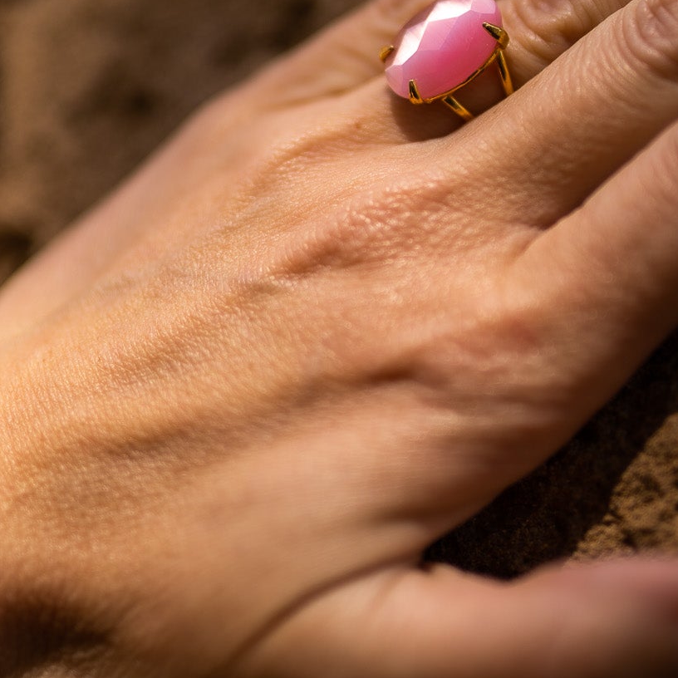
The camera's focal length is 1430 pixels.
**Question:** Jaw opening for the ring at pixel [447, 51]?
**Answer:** 0.6 inches

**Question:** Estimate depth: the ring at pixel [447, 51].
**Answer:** 6.8 inches

